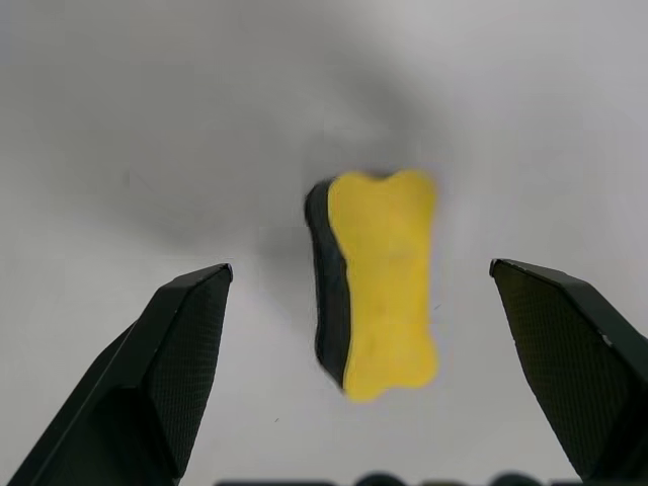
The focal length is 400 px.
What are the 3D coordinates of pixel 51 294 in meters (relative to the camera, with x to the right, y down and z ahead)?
(-0.083, 0.016, 0.123)

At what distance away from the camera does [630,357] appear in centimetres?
6.1

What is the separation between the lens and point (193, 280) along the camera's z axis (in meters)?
0.08

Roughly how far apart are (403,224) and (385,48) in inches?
2.51

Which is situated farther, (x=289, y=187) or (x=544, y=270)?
(x=289, y=187)

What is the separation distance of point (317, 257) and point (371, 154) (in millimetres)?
44

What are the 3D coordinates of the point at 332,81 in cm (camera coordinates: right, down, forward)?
(0.5, -5.6, 13.8)

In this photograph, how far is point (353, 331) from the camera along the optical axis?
0.14 meters

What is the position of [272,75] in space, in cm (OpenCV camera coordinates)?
(-1.5, -5.6, 13.2)

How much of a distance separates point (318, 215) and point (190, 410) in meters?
0.08

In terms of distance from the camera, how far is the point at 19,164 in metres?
0.11

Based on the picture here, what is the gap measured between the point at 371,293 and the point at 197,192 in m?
0.07

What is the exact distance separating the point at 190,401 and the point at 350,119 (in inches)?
4.21

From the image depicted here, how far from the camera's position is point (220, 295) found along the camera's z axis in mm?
98

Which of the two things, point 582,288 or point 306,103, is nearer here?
point 582,288

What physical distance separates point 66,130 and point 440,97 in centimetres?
12.8

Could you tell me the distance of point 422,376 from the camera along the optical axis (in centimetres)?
15.0

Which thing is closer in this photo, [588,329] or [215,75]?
[588,329]

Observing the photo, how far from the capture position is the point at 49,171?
0.384 ft

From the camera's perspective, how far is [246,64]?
128mm

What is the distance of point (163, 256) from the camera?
0.13m
